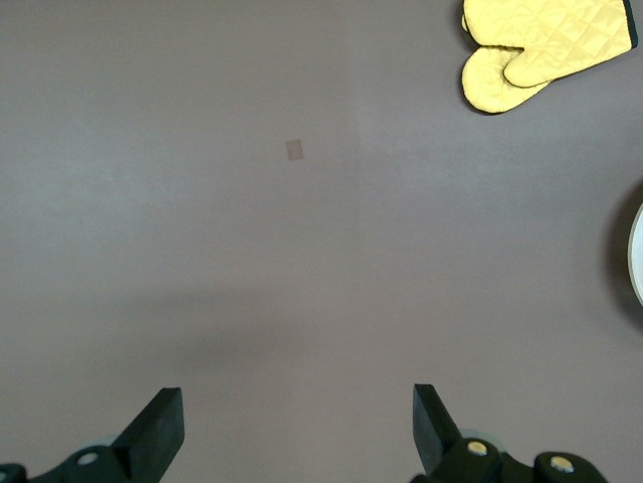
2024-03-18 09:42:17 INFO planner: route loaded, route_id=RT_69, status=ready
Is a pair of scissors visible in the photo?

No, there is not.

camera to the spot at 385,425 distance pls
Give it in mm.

632 mm

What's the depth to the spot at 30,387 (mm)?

646 mm

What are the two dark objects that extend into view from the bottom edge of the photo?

They are the fingers of a gripper.

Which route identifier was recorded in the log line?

RT_69

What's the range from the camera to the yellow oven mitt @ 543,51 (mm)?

552 mm

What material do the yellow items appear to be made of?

They appear to be made of quilted fabric.

